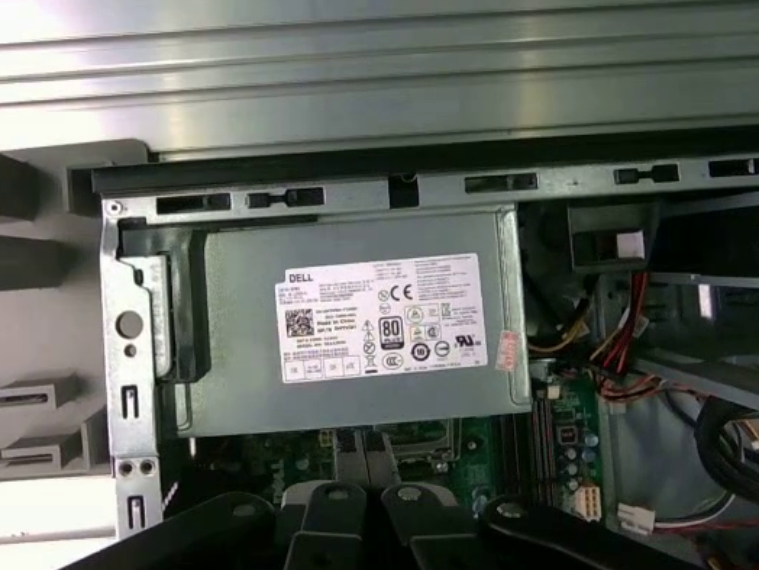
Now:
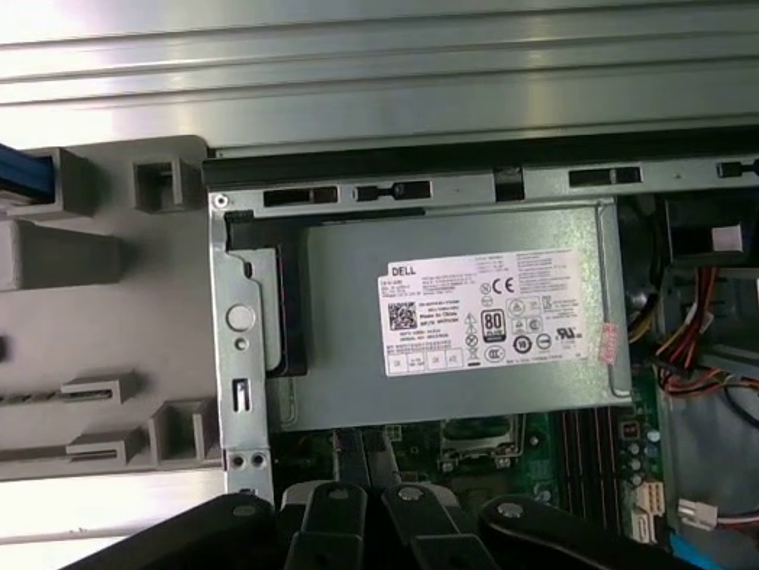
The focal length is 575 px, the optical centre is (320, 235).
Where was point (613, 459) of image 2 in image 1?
[552, 463]
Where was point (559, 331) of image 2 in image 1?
[458, 338]
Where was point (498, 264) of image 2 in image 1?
[397, 271]
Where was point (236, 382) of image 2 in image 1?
[126, 389]
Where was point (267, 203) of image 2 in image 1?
[160, 210]
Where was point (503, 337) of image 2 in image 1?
[401, 344]
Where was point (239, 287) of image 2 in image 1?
[129, 295]
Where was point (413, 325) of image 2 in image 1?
[310, 332]
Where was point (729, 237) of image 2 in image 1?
[632, 243]
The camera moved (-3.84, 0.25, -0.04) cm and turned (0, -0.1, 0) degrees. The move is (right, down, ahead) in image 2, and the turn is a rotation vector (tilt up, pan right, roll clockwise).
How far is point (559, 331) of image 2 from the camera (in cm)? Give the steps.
Same point in image 1: (458, 338)
Lens distortion: small
Without the rotation = (458, 338) rotated by (0, 0.1, 0) degrees = (459, 338)
Shift in x = 459 - 559 = -100 px
Pixels from centre = 459 - 320 = 139 px
Depth = (focal length * move right - pixels from centre * move ahead) / shift = (575 * (-3.84) - 139 * (-0.04)) / (-100) = (-2208 - (-5.56)) / (-100) = -2202.44 / (-100) = 22.0 cm
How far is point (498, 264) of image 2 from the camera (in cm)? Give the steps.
Same point in image 1: (397, 271)
Lens distortion: small
Without the rotation = (397, 271) rotated by (0, 0.1, 0) degrees = (398, 271)
Shift in x = 398 - 498 = -100 px
Pixels from centre = 398 - 320 = 78 px
Depth = (focal length * move right - pixels from centre * move ahead) / shift = (575 * (-3.84) - 78 * (-0.04)) / (-100) = (-2208 - (-3.12)) / (-100) = -2204.88 / (-100) = 22.0 cm
